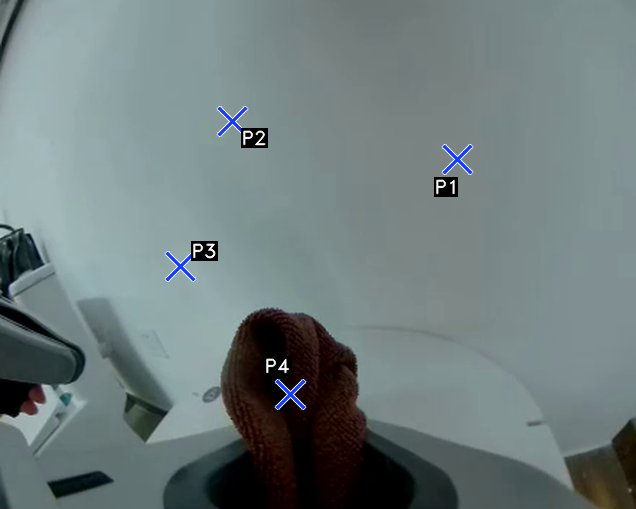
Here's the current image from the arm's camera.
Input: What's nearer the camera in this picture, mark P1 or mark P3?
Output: Of mark P1 and mark P3, the lower depth value goes to mark P1.
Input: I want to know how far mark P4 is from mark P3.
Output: Taking depth into account, mark P4 and mark P3 are 353 mm apart.
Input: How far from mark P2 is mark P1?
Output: The distance of mark P1 from mark P2 is about 254 mm.
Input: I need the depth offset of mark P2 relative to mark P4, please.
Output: The camera's distance to mark P2 is greater than its distance to mark P4 by 179 mm.
